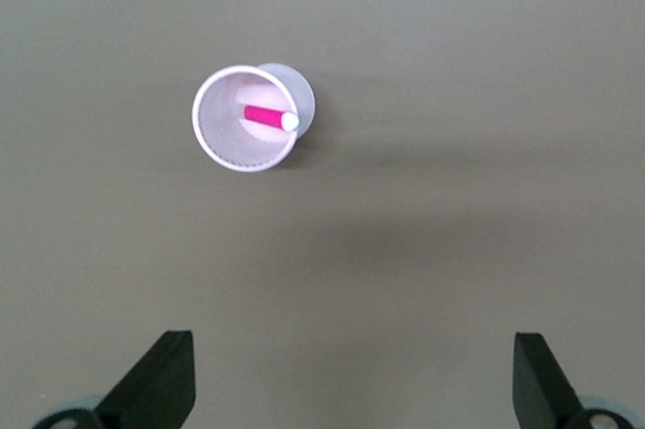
The estimated depth of the cup at 223,147 from the camera is 0.479m.
Pointing the fingers straight at the cup at 223,147 calls for a shift of 0.138m left and 0.027m up.
Getting the TCP in line with the marker at 269,118 takes 0.097m left and 0.053m up.
The axial distance from the jaws to the marker at 269,118 is 0.322m.
